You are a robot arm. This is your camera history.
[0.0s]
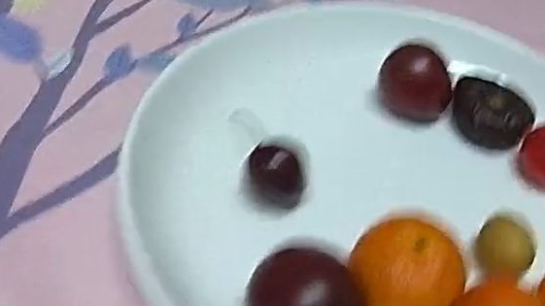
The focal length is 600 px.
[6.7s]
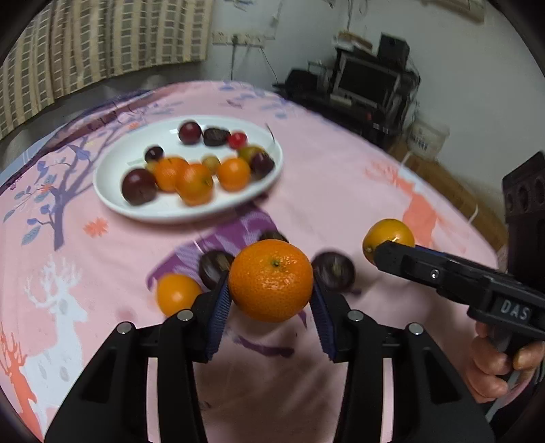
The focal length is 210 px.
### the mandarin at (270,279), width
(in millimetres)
43

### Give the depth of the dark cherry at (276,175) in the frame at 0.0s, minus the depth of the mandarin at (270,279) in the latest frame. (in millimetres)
152

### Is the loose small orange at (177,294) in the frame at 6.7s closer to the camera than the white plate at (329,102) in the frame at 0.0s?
Yep.

